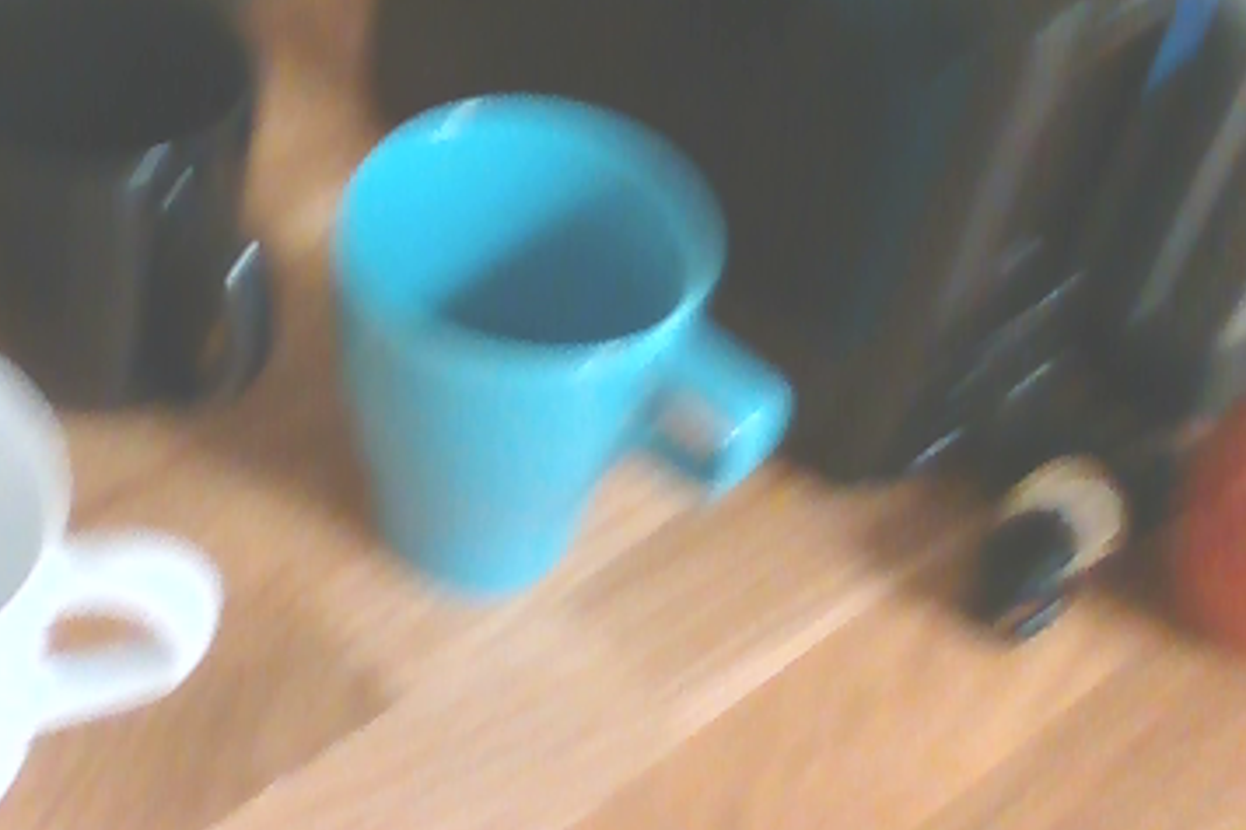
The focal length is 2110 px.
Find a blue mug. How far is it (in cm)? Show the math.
Location: (530, 253)
Opposite edges: (350, 398), (722, 254)
Size in the image = √((722 − 350)² + (398 − 254)²) = 399 px
Actual size ≈ 9.0 cm
Depth = focal length × actual size ÷ size in the image = 2110 × 9.0 ÷ 399 = 47.6 cm
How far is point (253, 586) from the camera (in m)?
0.523
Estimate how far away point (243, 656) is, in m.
0.508
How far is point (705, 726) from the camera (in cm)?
50.5
